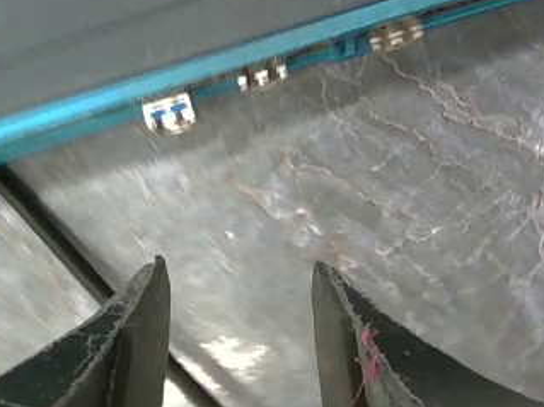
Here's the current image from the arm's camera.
From this vantage point, how far off is pixel 258,377 (millimeters)? Number only.
Answer: 225
From this vantage point, how far off is pixel 277,184 (millimeters)? Number only.
Answer: 223
From this vantage point, how far off is pixel 427,252 (millimeters)? Number only.
Answer: 218
From this vantage point, how far off is pixel 328,68 (millimeters)? Number only.
Answer: 220
From this vantage point, how far off is pixel 459,101 (millimeters)? Number only.
Answer: 216
From this vantage point, how far off is pixel 234,399 (millimeters)? Number only.
Answer: 226
How far away from the viewer does pixel 387,179 sit (millimeters)? Number only.
Answer: 219
